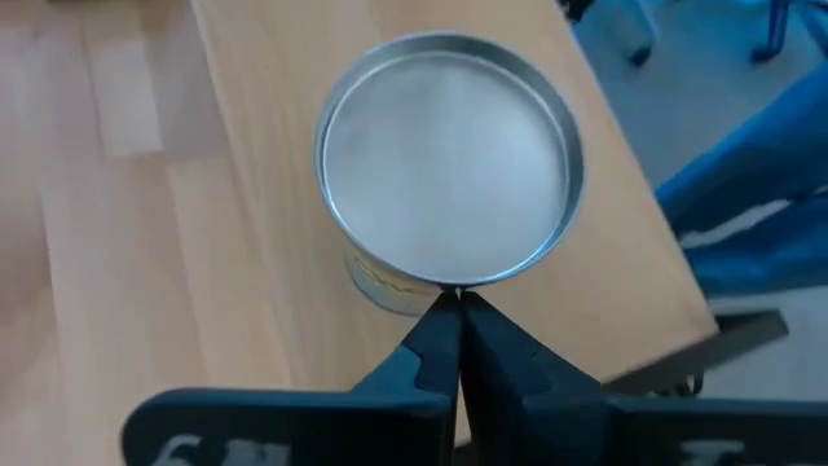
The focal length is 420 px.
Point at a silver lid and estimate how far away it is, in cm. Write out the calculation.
Pixel: (446, 144)
Edges: (327, 109), (573, 208)
Size in the image = sqrt((573 - 327)^2 + (208 - 109)^2) = 265 px
Actual size ≈ 7.2 cm
Depth = focal length * actual size / size in the image = 420 * 7.2 / 265 = 11.4 cm
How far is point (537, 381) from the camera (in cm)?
6.2
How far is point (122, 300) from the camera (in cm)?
31.5
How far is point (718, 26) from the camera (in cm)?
149.1
